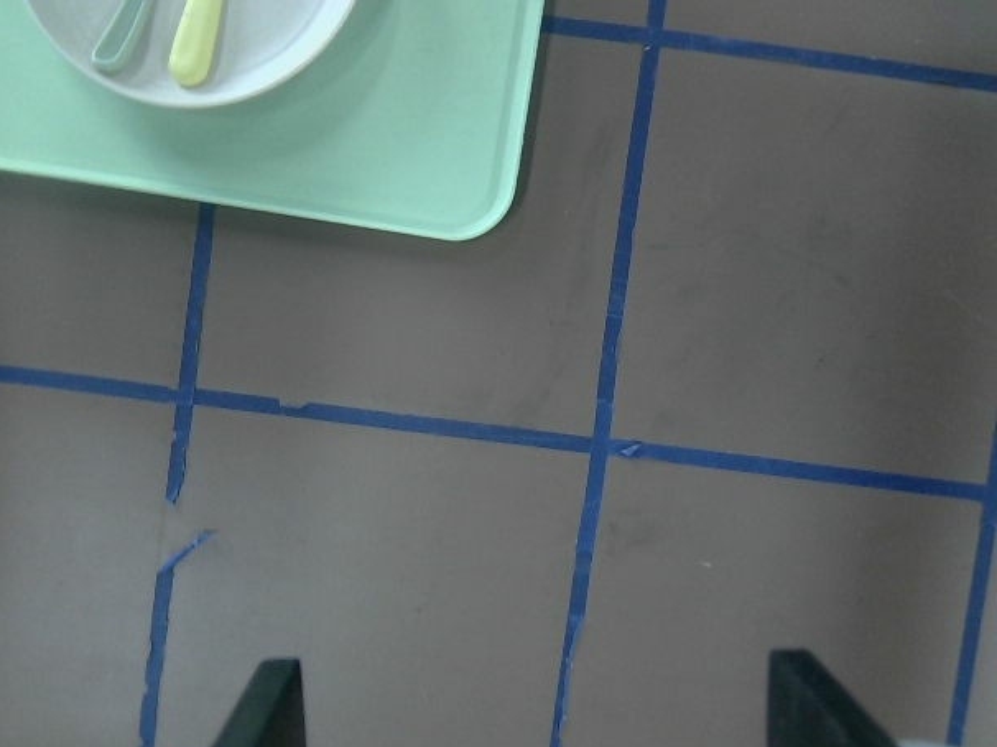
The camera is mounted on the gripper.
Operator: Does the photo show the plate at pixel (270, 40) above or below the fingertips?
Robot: The plate at pixel (270, 40) appears above the fingertips in the photo.
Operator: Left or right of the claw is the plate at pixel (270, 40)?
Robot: I'm going with left.
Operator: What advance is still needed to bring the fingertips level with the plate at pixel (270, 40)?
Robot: Still 29.9 cm.
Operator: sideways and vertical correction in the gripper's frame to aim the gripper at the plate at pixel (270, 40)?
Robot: It's 13.1 cm left and 23.2 cm up.
